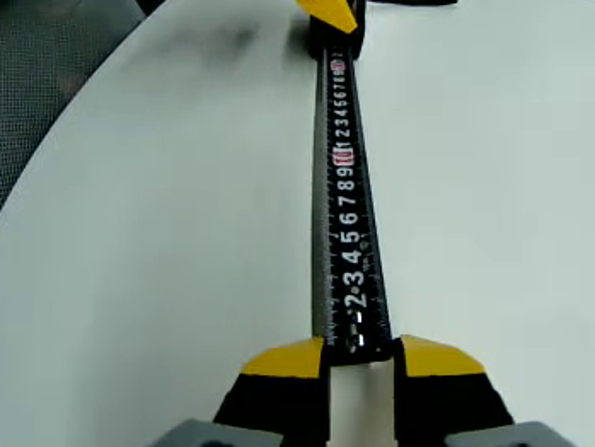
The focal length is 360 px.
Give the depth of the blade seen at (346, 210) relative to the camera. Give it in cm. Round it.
17 cm
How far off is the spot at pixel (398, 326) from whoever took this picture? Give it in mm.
145 mm
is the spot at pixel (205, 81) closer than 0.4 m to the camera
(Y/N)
Y
